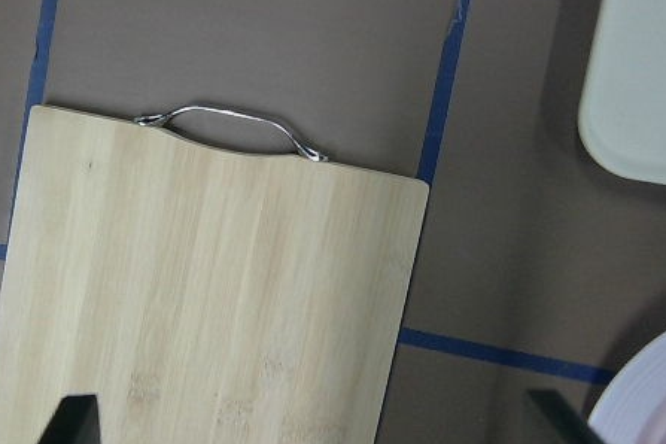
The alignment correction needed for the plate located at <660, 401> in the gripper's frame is 20.7 cm to the right and 9.3 cm down.
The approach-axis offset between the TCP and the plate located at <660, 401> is 20.3 cm.
